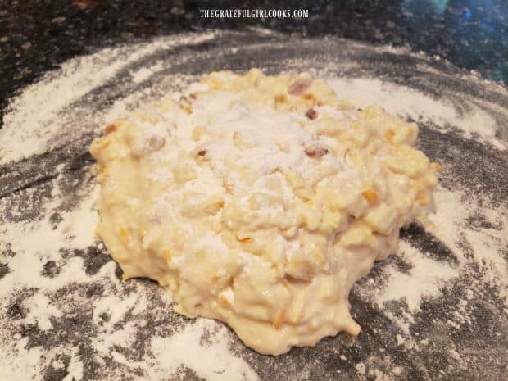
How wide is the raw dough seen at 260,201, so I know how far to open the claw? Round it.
Maybe 22 cm.
